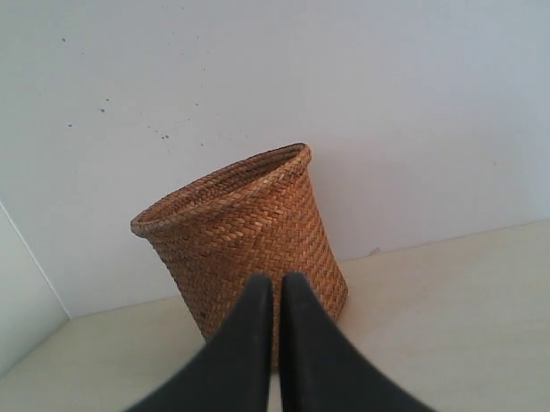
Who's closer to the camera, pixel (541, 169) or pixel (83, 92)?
pixel (541, 169)
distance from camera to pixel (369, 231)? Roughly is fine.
approximately 75 cm
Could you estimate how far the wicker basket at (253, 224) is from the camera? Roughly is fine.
approximately 51 cm
